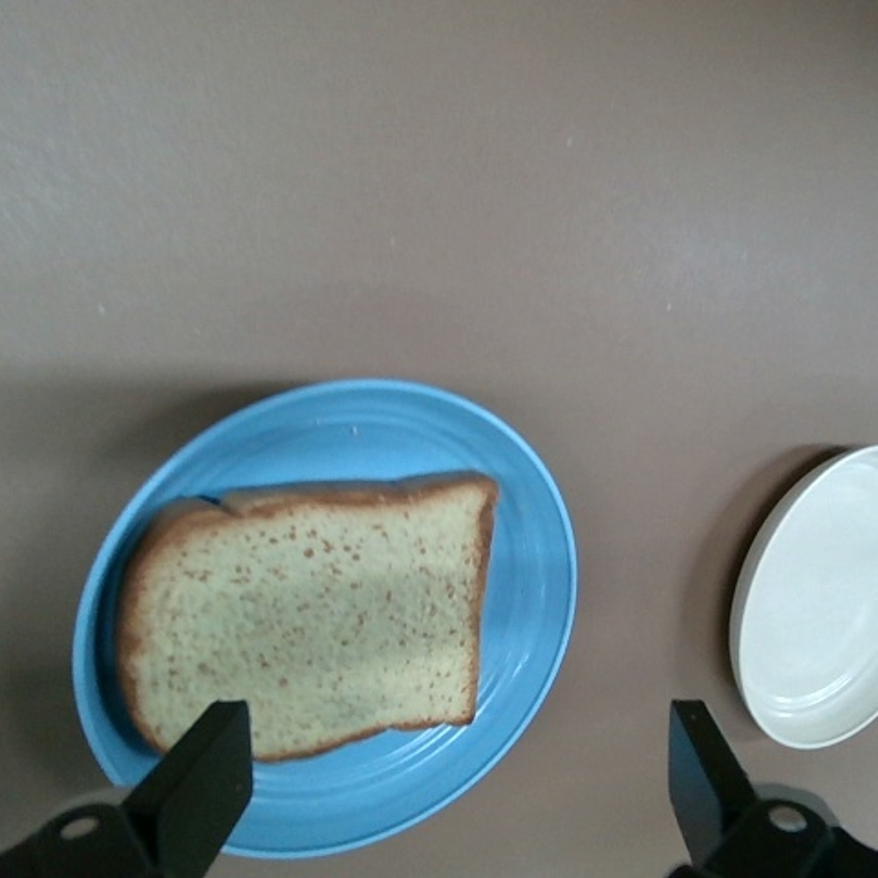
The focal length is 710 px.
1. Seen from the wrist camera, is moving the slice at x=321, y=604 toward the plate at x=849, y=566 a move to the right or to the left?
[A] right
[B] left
[A]
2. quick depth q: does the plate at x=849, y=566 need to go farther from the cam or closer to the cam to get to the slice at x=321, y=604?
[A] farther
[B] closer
[B]
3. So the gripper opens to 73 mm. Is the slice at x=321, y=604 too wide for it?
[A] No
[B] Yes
[B]
